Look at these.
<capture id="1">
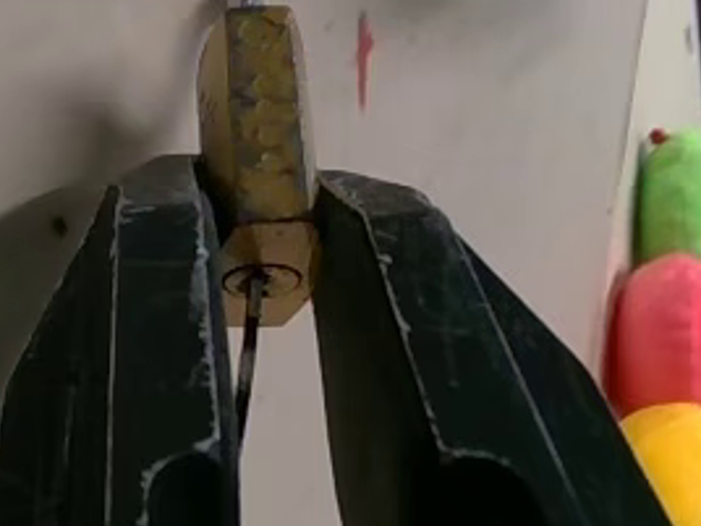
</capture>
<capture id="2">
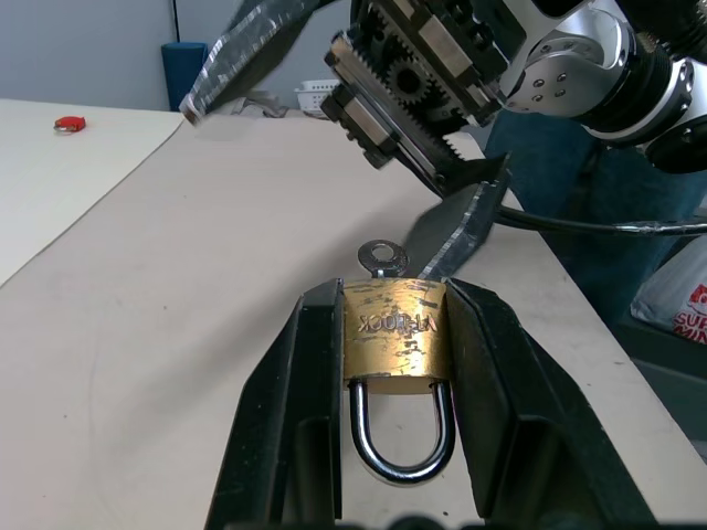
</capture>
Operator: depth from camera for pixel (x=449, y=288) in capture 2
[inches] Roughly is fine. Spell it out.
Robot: Four inches.
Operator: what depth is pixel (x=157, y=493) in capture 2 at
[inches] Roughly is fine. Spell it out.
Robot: Seven inches.
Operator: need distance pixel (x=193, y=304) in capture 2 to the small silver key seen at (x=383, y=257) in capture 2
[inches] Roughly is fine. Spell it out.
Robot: Eight inches.
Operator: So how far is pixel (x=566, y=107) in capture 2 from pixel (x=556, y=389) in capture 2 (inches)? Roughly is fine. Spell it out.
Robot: Nine inches.
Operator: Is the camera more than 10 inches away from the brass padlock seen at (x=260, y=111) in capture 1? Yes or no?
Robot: No.
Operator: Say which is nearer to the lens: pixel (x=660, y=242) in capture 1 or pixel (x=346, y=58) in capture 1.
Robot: Pixel (x=346, y=58) in capture 1.
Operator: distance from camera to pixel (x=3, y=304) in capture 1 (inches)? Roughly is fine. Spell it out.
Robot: Four inches.
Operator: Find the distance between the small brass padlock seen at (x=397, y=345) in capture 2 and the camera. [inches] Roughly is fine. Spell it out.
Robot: Three inches.
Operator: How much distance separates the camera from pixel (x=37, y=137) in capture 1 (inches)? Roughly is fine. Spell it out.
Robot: Four inches.
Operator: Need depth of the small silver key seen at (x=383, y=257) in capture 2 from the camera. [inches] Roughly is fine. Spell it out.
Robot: Four inches.
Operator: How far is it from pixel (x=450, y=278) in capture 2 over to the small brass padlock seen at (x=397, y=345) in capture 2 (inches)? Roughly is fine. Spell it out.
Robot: One inch.
